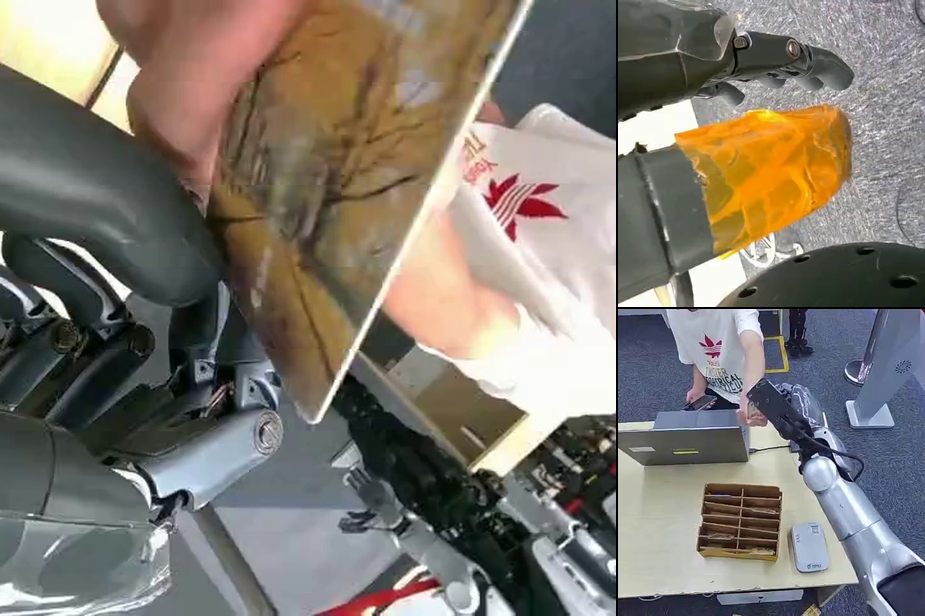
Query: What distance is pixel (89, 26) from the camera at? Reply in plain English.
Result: The depth is 0.39 metres.
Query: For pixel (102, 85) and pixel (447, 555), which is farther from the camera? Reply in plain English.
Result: Pixel (447, 555) lies farther out.
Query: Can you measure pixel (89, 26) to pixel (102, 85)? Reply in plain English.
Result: approx 0.04 metres
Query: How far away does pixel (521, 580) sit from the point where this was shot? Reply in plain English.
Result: It's about 1.65 metres away.
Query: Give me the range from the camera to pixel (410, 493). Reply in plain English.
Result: The depth is 1.86 metres.
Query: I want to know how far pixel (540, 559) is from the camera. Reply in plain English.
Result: Somewhere near 1.69 metres.
